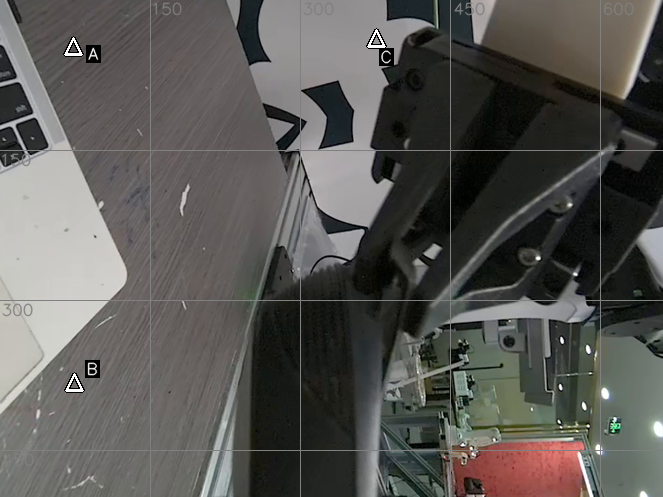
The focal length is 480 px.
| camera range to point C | 0.695m |
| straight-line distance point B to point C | 0.593m |
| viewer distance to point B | 0.268m |
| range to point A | 0.307m |
